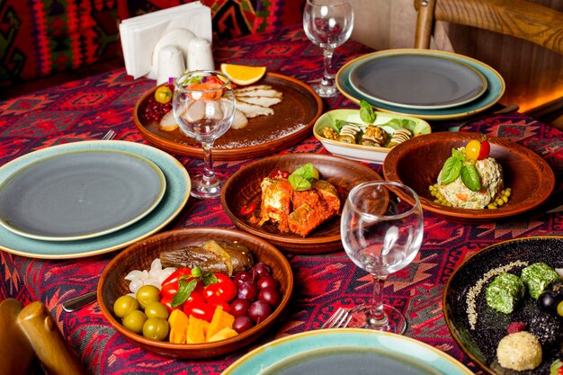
Prompt: How do the teal plate on table at (425,113) and the round dark brown bowl at (175,242) compare, which is closer to the camera? Reply in plain English.
Response: From the camera's viewpoint, the closer of the teal plate on table at (425,113) and the round dark brown bowl at (175,242) is the round dark brown bowl.

Prompt: I'd like the distance from the camera to the platter with sliced meat at (252,125). Reply in plain English.
Response: The z-distance from the camera to the platter with sliced meat at (252,125) is 5.2 feet.

Prompt: Judging by depth only, is the spot at pixel (280,288) nearer to the viewer than the stacked plate at (421,84)? (Y/N)
Response: Y

